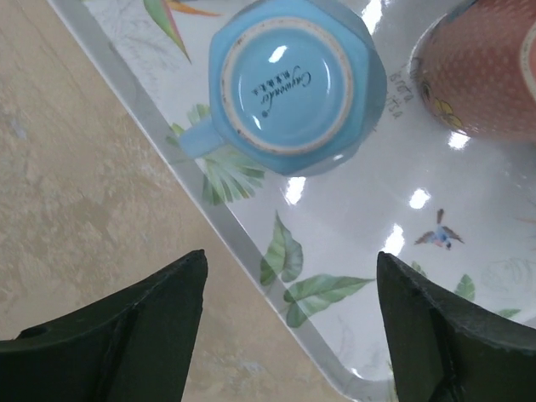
### To place a cup beside the light blue mug at column 290, row 82 on the side away from the salmon mug at column 505, row 70, should it go left or right of the light blue mug at column 290, row 82 in the image?
A: right B: left
B

### If I crop a thin strip at a time from the left side, which of the light blue mug at column 290, row 82 or the salmon mug at column 505, row 70 stays in the picture longer?
A: the light blue mug B: the salmon mug
B

